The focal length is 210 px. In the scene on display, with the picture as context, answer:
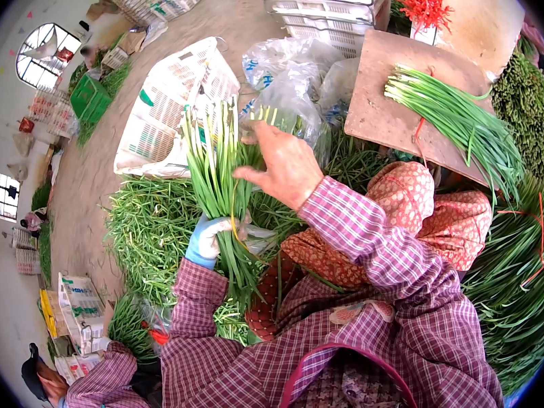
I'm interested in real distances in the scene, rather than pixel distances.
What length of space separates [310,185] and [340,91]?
0.573 metres

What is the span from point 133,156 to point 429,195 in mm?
1121

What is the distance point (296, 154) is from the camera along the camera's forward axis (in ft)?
0.814

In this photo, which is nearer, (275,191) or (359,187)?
(275,191)

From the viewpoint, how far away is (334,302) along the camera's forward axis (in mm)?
366

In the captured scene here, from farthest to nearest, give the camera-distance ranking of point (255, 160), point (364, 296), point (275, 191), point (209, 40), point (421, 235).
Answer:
point (209, 40) > point (421, 235) > point (364, 296) > point (255, 160) > point (275, 191)

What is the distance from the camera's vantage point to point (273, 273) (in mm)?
502

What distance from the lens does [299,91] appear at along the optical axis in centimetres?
44.4

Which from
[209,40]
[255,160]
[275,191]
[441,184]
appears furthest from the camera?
[209,40]

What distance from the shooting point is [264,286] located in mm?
486

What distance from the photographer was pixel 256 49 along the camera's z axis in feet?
2.468

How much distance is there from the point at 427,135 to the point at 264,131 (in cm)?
36.3

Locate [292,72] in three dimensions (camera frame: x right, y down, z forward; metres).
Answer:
(0.059, -0.360, 0.491)

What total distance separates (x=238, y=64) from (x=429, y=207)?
1201mm

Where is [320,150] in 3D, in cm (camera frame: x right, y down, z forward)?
(17.2, -18.8, 70.8)

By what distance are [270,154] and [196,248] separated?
211 mm

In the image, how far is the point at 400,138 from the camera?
36.3 centimetres

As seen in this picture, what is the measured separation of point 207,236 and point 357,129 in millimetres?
361

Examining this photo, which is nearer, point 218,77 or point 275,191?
point 275,191

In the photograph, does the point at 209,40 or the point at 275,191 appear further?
the point at 209,40

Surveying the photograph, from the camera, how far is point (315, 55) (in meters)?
0.727

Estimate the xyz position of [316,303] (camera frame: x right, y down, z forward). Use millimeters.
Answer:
(91, 203, 382)

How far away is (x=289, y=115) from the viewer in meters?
0.563
